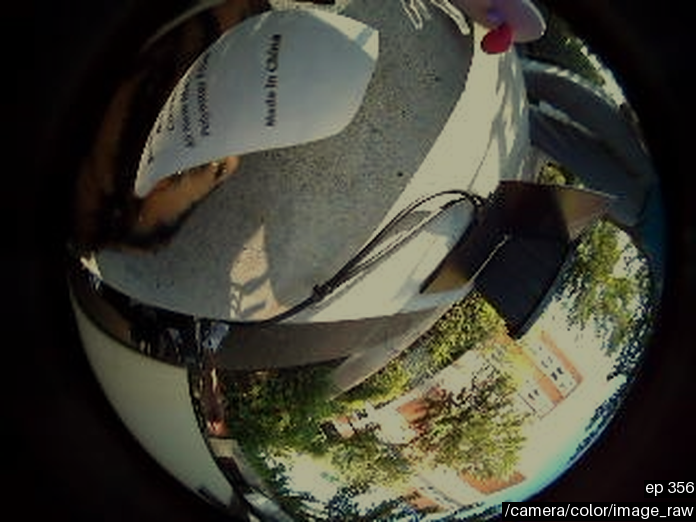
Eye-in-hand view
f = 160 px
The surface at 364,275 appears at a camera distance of 178 mm.
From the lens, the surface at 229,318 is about 114 mm away.
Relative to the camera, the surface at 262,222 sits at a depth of 90 mm.
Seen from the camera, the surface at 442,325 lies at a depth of 3776 mm.
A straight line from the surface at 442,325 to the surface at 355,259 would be 4753 mm long.
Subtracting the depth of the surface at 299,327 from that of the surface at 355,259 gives -862 mm.
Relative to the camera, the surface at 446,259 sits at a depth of 259 mm.
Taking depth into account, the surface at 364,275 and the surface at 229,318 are 144 mm apart.
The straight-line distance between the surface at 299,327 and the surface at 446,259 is 1097 mm.
